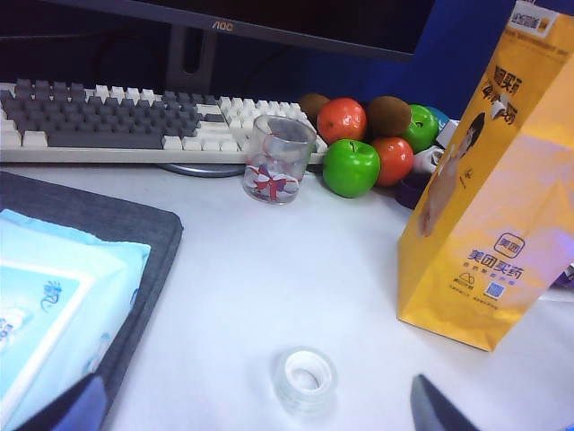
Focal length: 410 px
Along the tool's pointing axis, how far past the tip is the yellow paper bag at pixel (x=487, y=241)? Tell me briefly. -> About 22.2 cm, forward only.
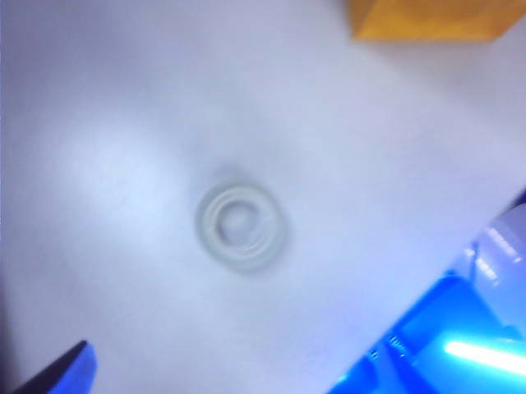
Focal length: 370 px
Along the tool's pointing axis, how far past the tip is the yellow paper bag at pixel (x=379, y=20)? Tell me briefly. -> About 16.8 cm, forward only.
